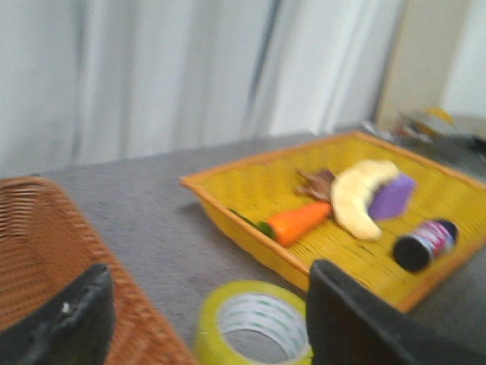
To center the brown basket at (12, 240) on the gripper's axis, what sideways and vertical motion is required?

It's 21 cm to the left and 14 cm down.

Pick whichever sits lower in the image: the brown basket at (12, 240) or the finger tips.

In the image, the finger tips appear lower than the brown basket at (12, 240).

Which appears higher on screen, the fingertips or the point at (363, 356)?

The fingertips are higher in the photo.

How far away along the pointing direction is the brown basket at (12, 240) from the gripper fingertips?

Estimated 32 cm.

